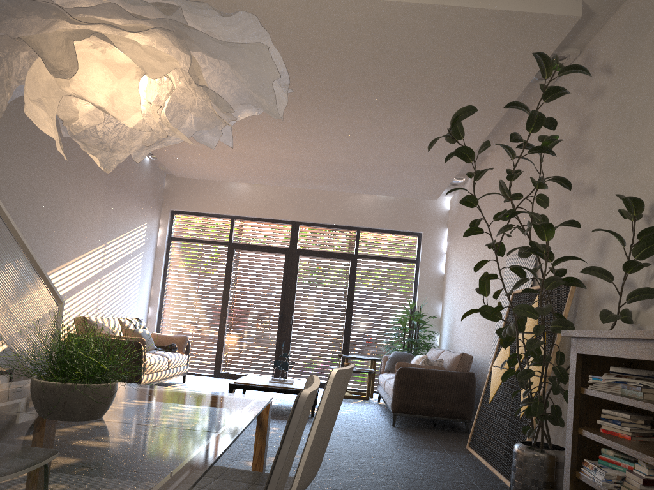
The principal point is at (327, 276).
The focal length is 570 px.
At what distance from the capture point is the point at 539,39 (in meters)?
4.39

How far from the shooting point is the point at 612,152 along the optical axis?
399 cm

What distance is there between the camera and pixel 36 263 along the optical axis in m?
4.39

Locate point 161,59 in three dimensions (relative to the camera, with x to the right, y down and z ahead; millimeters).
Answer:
(-472, -618, 1612)

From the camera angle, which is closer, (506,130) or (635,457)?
(635,457)

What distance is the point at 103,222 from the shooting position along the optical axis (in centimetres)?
776

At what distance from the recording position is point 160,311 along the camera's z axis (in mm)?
10100

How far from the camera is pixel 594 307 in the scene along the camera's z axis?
405 cm

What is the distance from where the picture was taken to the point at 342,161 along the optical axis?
8045 millimetres

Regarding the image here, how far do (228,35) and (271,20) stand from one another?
3.18 m

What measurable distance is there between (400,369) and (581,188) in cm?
297

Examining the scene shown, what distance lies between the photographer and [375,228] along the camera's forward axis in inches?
398

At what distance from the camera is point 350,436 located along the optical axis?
5.64 m

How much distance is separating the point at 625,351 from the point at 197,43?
2388 mm

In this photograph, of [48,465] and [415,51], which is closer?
[48,465]

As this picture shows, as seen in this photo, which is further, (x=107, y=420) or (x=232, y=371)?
(x=232, y=371)

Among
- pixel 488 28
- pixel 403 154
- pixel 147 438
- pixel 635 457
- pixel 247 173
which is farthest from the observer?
pixel 247 173

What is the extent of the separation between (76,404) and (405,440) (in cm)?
457

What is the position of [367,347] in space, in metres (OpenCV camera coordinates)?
(0.72, 1.27, 10.06)

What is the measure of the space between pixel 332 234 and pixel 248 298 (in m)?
1.91

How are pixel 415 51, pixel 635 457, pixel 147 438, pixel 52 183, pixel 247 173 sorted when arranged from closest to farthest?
1. pixel 147 438
2. pixel 635 457
3. pixel 415 51
4. pixel 52 183
5. pixel 247 173

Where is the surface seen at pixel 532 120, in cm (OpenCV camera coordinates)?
(142, -108, 392)

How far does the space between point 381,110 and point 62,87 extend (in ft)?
15.9
